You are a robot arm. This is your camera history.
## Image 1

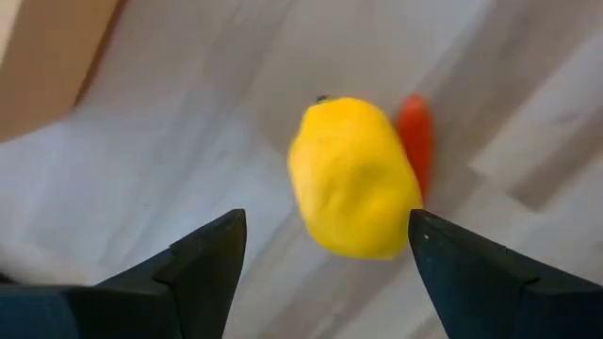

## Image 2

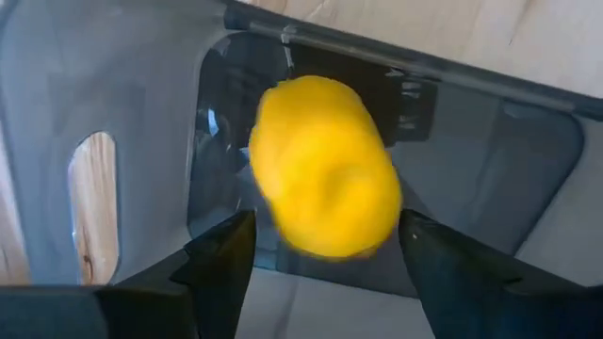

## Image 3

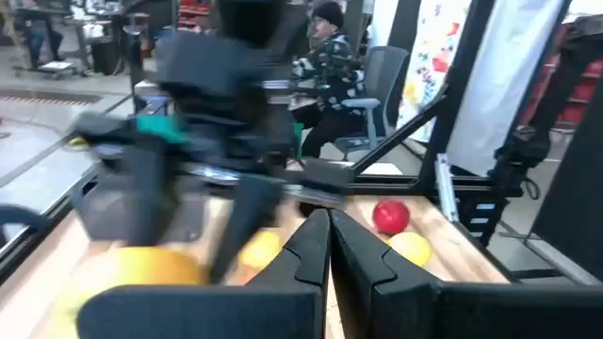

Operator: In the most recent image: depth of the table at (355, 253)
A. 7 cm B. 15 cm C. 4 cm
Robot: A
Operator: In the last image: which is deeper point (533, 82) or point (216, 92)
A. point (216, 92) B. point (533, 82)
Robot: B
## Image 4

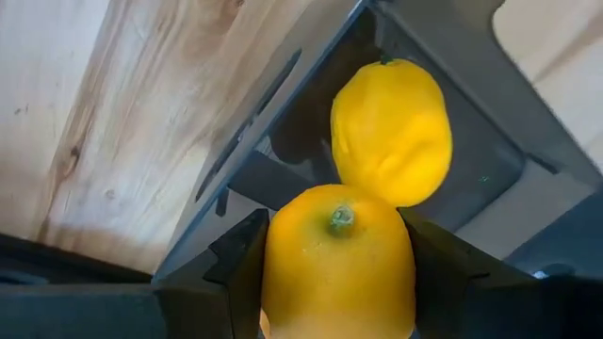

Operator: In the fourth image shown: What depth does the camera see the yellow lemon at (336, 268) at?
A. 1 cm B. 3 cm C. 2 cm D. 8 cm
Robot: D
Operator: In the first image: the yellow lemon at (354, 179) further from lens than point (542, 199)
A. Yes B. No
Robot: B
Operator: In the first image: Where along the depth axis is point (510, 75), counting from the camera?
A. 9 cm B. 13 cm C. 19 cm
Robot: B
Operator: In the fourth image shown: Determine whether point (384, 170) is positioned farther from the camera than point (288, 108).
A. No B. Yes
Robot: A
